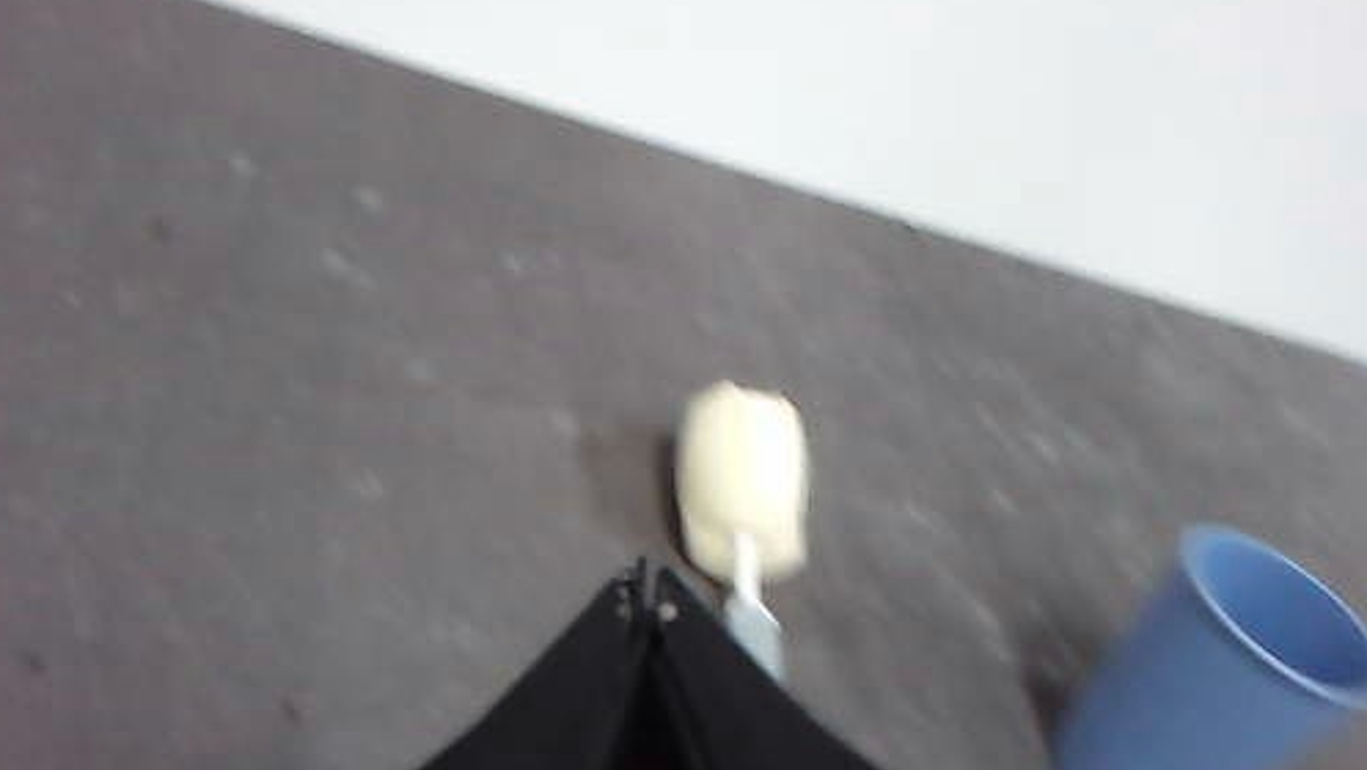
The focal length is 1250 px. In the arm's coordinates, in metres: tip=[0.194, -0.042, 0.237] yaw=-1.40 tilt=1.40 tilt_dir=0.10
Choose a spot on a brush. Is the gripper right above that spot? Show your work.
Brush: pixel (738, 499)
Spot straight below the gripper: below the picture
Error right in the picture ≈ 0.115 m
Error up in the picture ≈ 0.301 m
Picture right, in the arm's axes = (cos(yaw), sin(yaw)) = (cos(-1.40), sin(-1.40)) = (0.170, -0.985)
Picture up, in the arm's axes = (-sin(yaw), cos(yaw)) = (0.985, 0.170)
Move = error right * picture right + error up * picture up = 0.115 * (0.170, -0.985) + 0.301 * (0.985, 0.170) = (0.316, -0.062) m
New position = tip + move = (0.194, -0.042) + (0.316, -0.062) = (0.510, -0.104) m
Length of the move = sqrt(0.316^2 + (-0.062)^2) = 0.322 m
Lined up (within 0.02 m)? 0.322 >= 0.02, so no
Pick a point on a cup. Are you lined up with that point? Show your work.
Cup: pixel (1219, 680)
Spot straight below the gripper: below the picture
Error right in the picture ≈ 0.277 m
Error up in the picture ≈ 0.230 m
Picture right, in the arm's axes = (cos(yaw), sin(yaw)) = (cos(-1.40), sin(-1.40)) = (0.170, -0.985)
Picture up, in the arm's axes = (-sin(yaw), cos(yaw)) = (0.985, 0.170)
Move = error right * picture right + error up * picture up = 0.277 * (0.170, -0.985) + 0.230 * (0.985, 0.170) = (0.274, -0.234) m
New position = tip + move = (0.194, -0.042) + (0.274, -0.234) = (0.468, -0.276) m
Length of the move = sqrt(0.274^2 + (-0.234)^2) = 0.360 m
Lined up (within 0.02 m)? 0.360 >= 0.02, so no
